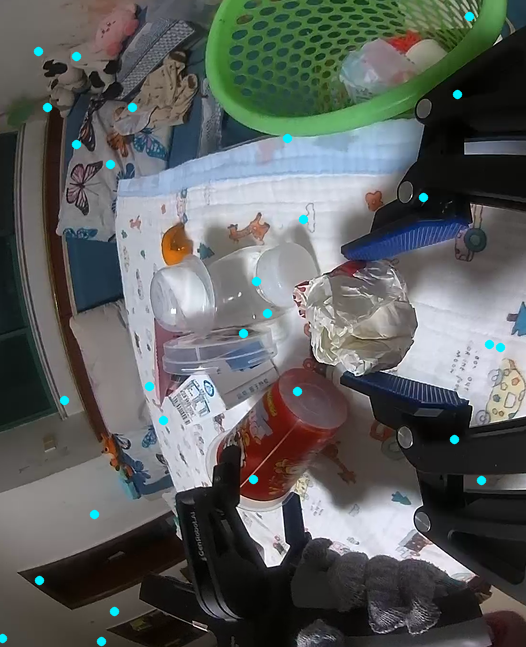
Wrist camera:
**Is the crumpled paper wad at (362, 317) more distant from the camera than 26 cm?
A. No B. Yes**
A

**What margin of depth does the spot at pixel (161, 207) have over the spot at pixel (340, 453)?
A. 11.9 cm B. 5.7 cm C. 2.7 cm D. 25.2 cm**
A

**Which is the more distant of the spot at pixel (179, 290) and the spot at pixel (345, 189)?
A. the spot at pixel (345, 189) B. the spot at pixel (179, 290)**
B

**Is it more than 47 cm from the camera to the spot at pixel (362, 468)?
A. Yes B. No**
B

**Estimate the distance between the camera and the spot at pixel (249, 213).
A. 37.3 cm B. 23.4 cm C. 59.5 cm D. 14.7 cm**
B

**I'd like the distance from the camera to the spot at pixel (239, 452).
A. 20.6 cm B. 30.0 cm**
A

